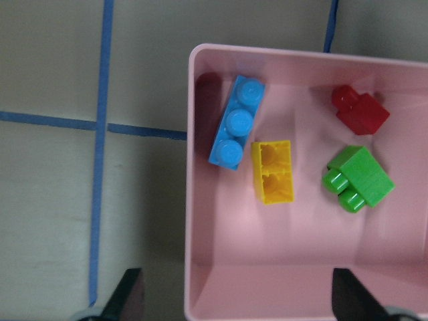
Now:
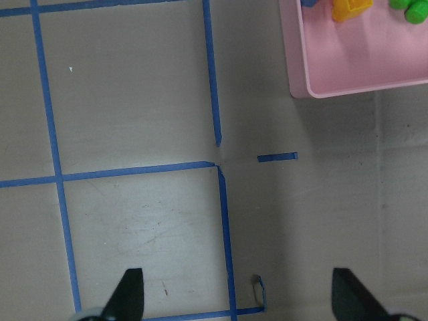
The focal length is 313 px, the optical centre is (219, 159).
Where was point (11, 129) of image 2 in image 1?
out of view
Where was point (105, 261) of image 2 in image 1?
out of view
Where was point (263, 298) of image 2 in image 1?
out of view
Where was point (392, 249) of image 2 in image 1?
out of view
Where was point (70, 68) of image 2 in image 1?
out of view
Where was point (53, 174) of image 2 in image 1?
out of view
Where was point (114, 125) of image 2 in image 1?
out of view
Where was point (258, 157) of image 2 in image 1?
out of view
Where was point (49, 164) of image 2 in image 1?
out of view
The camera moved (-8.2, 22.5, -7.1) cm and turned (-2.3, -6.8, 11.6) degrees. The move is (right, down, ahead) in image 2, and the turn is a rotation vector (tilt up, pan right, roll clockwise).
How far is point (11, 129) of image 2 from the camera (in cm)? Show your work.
Match in image 1: out of view, so can't triangulate
Estimated depth ≈ 44.3 cm
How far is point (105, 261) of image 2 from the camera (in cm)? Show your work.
Match in image 1: out of view, so can't triangulate
Estimated depth ≈ 48.6 cm
